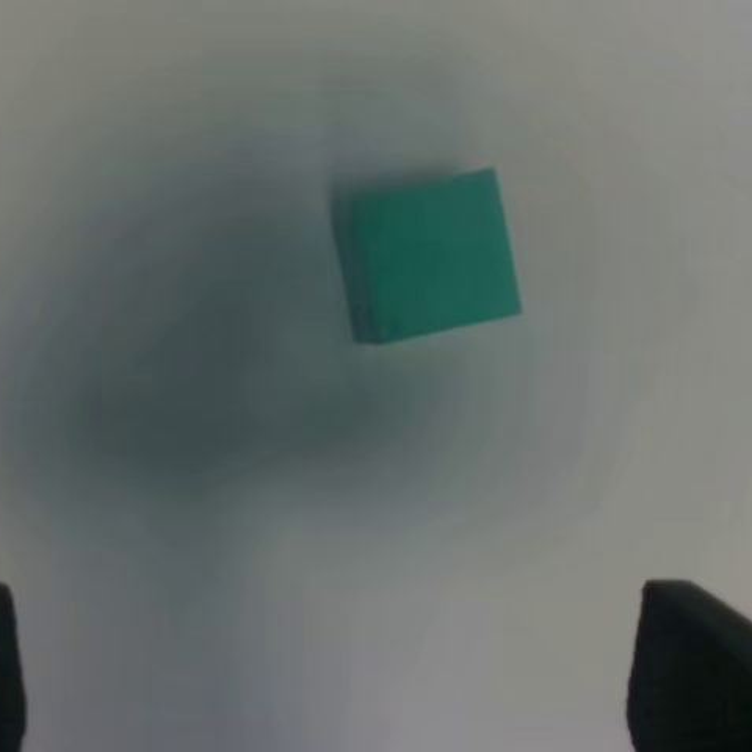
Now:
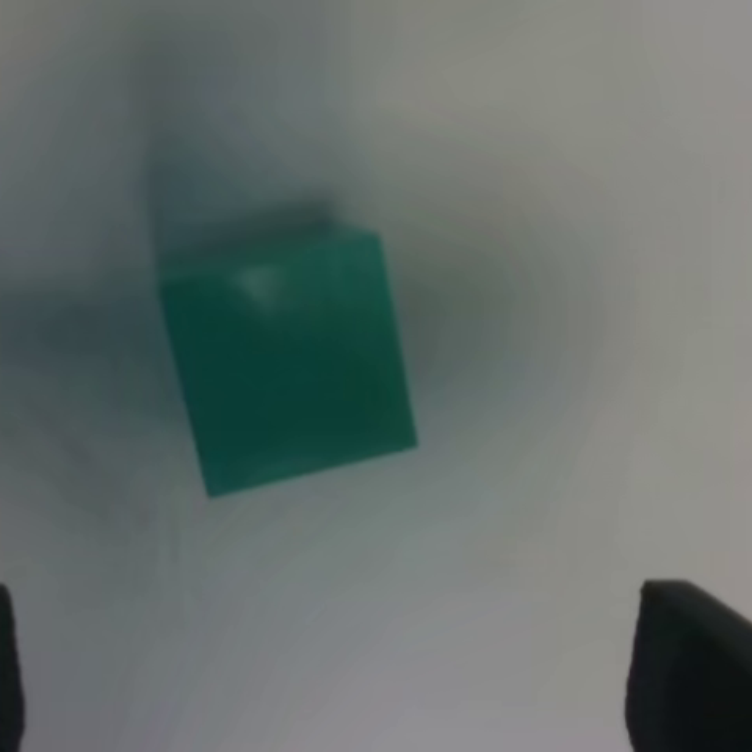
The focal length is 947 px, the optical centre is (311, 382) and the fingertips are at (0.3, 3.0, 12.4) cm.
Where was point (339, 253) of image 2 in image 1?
[469, 180]
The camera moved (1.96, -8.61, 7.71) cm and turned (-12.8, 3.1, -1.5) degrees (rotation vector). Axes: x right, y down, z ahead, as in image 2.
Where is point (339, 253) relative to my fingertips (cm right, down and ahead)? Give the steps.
Match in image 1: (469, 180)
Lens distortion: small
With the camera's turn undone = (469, 180) rotated by (12.8, -3.1, 1.5) degrees = (435, -50)
Parallax in y = -50 - 253 = -303 px
Pixels from centre = -50 - 382 = -432 px
Depth = (focal length * move down - pixels from centre * move ahead) / parallax = (947 * (-8.61) - (-432) * 7.71) / (-303) = (-8153.67 - (-3330.72)) / (-303) = -4822.95 / (-303) = 15.9 cm
Right of the camera = (x - centre x) * depth / focal length = (339 - 311) * 15.9 / 947 = 0.5 cm
Down from the camera = (y - centre y) * depth / focal length = (253 - 382) * 15.9 / 947 = -2.2 cm
From the fingertips = (right, down, depth) - fingertips = (0.5, -2.2, 15.9) - (0.3, 3.0, 12.4) = (0.2, -5.2, 3.5) cm
Between the fingers? no
